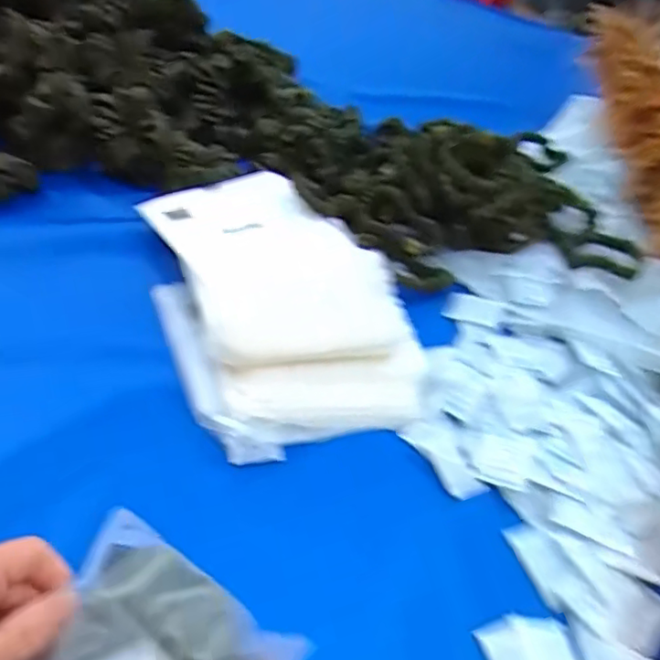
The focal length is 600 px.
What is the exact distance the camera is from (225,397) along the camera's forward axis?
40.6 cm

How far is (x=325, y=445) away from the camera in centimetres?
41.2

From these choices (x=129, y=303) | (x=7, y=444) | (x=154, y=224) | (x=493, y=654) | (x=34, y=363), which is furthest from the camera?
(x=154, y=224)

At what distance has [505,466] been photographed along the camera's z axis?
16.79 inches

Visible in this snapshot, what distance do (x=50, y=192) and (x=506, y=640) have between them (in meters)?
0.540

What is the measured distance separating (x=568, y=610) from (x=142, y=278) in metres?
0.384

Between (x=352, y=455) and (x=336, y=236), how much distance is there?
0.206 m

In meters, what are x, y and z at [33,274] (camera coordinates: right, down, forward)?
(-0.245, -0.046, 0.471)

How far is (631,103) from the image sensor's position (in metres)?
0.780

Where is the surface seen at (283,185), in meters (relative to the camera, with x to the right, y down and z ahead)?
(-0.047, -0.145, 0.593)

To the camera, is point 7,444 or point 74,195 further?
point 74,195

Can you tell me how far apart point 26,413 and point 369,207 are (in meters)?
0.362

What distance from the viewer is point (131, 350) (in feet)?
1.449

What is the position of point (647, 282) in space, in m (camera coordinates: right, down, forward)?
(0.309, -0.048, 0.624)

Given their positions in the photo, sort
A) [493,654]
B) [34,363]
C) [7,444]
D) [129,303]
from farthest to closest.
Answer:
[129,303], [34,363], [7,444], [493,654]

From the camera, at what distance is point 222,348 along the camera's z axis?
0.429m

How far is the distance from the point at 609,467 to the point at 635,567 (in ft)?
0.224

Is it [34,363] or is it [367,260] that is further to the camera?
[367,260]

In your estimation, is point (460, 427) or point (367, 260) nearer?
point (460, 427)

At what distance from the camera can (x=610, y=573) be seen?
0.388 meters

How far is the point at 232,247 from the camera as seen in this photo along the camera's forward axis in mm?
518

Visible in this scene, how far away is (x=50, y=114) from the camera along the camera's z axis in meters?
0.561

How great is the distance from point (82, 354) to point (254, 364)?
0.130 m
